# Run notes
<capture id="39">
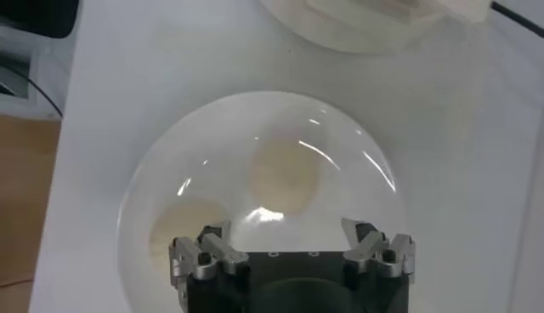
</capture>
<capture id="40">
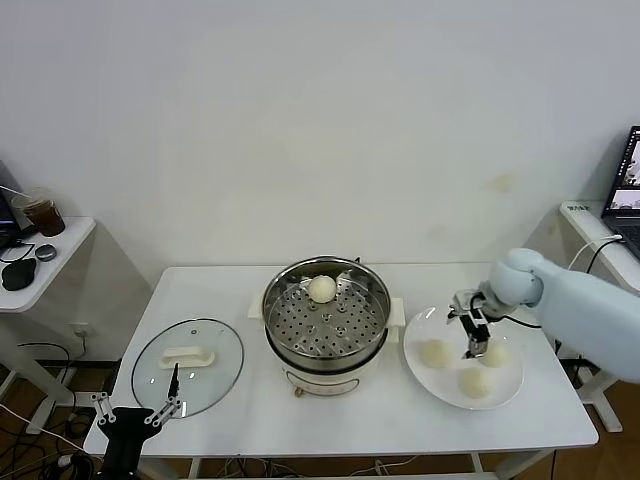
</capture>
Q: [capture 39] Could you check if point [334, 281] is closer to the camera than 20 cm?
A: yep
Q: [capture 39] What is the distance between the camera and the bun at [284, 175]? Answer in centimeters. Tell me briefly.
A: 31.6 cm, roughly.
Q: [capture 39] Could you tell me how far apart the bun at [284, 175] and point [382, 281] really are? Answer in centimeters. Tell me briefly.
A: Best guess: 18.4 cm.
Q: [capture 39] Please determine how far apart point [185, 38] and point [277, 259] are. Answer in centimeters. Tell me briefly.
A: About 25.4 cm, straight-line.
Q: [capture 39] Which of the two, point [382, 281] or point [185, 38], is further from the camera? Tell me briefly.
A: Point [185, 38], I'd say.
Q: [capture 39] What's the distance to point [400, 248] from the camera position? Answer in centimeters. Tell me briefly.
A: 16.0 cm.
